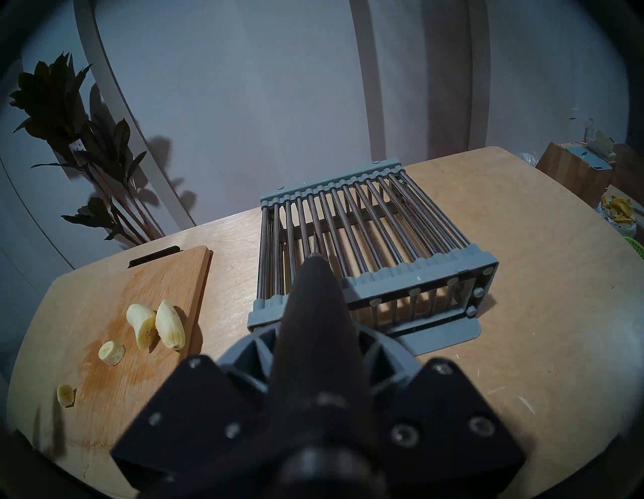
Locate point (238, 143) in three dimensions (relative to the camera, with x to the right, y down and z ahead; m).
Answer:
(-0.496, -0.655, 1.460)

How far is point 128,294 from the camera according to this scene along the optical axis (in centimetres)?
37.5

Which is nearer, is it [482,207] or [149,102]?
[482,207]

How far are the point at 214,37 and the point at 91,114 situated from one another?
0.761 metres

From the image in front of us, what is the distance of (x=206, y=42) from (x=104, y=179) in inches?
36.26

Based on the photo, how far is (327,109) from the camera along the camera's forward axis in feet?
4.109

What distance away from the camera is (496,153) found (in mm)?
475

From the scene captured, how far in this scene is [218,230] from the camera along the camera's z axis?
19.08 inches

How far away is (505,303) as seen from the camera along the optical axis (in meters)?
0.246

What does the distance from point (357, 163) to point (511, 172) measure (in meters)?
1.119

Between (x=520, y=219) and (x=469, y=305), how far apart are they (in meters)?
0.210

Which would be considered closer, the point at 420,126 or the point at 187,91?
the point at 187,91

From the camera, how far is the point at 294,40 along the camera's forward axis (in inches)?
40.26

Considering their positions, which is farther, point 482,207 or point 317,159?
point 317,159

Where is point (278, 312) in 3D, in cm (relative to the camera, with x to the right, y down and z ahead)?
(-2.9, 4.5, 17.6)

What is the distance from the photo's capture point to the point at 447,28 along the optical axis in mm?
1169

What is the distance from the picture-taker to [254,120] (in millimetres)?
1390
